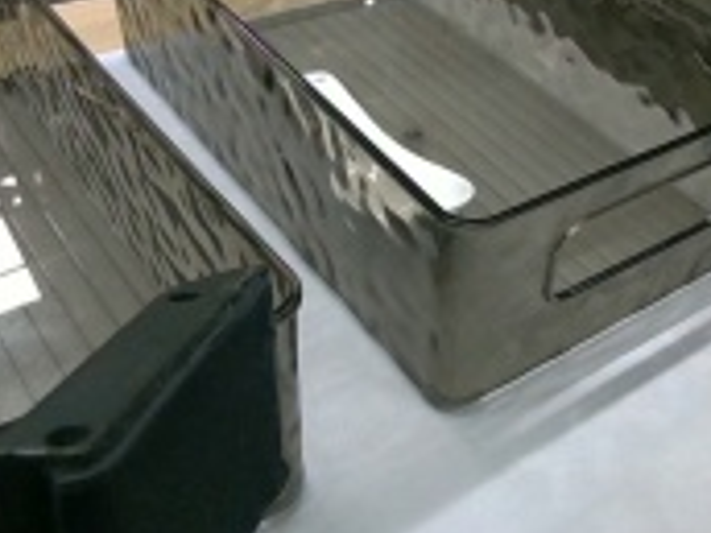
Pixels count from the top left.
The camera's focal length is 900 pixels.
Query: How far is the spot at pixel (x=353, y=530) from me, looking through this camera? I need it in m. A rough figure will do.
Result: ~0.25 meters
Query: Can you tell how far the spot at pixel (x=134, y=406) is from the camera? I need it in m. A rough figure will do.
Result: ~0.07 meters
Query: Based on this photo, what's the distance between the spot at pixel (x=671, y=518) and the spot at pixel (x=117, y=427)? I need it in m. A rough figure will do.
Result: ~0.21 meters
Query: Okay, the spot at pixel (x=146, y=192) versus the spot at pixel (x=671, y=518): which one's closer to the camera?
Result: the spot at pixel (x=671, y=518)
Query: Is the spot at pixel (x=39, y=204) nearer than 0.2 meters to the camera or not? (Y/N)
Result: N
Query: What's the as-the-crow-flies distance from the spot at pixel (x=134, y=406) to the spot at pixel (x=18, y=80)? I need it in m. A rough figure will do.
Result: ~0.35 meters
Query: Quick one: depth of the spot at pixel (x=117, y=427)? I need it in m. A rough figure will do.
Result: ~0.07 meters
